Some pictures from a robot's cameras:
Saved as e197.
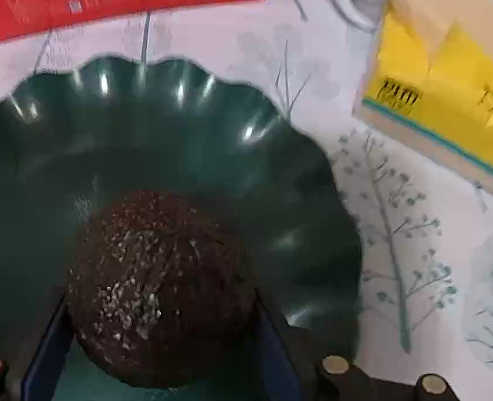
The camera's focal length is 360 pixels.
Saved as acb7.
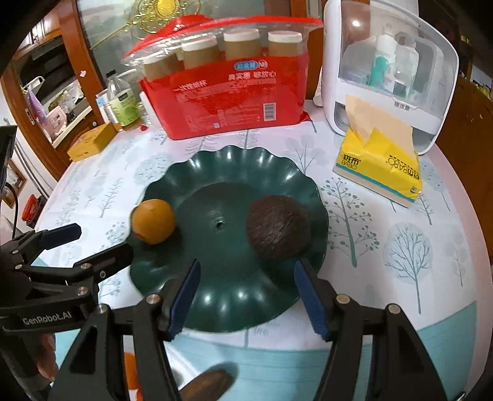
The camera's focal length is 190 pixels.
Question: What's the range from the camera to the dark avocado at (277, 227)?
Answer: About 0.154 meters

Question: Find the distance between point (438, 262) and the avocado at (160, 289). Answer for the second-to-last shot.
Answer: About 0.163 meters

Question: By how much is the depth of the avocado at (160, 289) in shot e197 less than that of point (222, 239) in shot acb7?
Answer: 0.123 meters

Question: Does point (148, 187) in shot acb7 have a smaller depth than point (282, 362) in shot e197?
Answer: No

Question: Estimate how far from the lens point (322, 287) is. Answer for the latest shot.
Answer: About 0.083 meters

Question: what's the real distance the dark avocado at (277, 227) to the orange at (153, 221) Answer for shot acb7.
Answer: About 0.131 meters

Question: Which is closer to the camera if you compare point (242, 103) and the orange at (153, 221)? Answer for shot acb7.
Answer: The orange at (153, 221)

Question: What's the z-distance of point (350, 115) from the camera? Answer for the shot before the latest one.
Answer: About 0.223 meters

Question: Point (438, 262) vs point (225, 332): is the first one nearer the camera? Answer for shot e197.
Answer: No

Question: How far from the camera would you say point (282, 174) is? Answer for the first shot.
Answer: About 0.173 meters

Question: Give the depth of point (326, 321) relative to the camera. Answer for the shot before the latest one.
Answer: About 0.139 meters

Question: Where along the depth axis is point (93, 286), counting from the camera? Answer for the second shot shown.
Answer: About 0.073 meters

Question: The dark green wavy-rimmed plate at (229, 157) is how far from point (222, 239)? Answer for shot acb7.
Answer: About 0.123 meters

